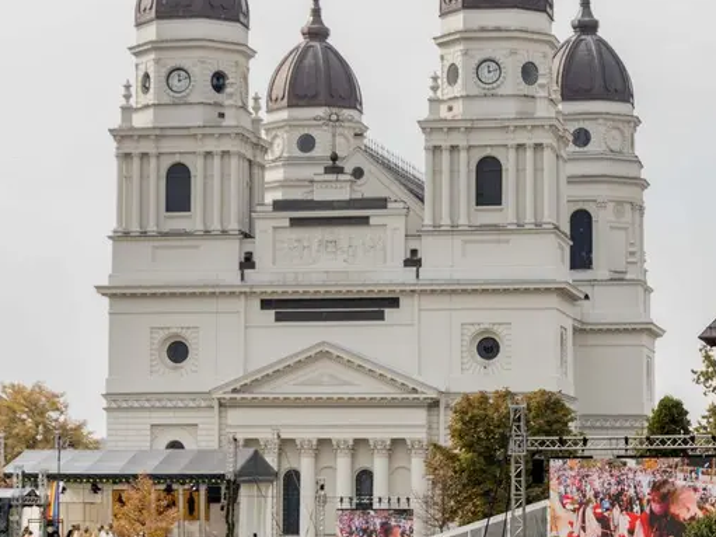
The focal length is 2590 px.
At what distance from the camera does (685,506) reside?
176 ft

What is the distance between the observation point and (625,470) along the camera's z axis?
177 ft

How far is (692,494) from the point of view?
53.5m

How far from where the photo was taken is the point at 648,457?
55.1m

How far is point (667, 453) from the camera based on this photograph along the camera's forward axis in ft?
246

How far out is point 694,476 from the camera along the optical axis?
5371 centimetres

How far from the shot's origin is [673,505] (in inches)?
2117

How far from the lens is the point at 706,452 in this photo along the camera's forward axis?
56208 mm
